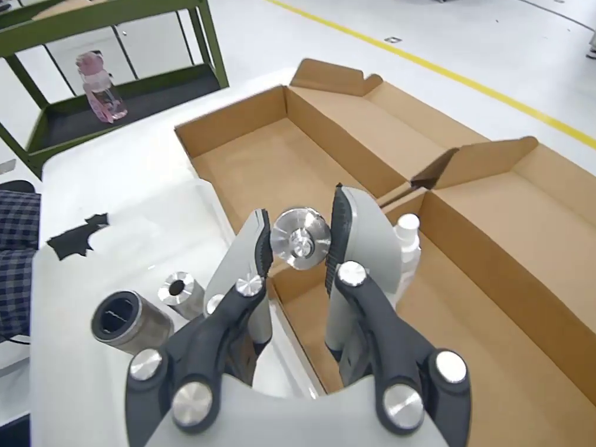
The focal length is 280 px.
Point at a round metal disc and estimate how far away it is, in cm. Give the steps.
Pixel: (298, 245)
Endpoints: (272, 239), (330, 239)
Apparent size = 330 - 272 = 58 px
Physical size ≈ 2.4 cm
Distance from the camera = focal length · physical size / apparent size = 280 · 2.4 / 58 = 11.6 cm
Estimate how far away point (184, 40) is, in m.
1.787
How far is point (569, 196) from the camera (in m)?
0.375
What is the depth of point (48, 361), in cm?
23.6
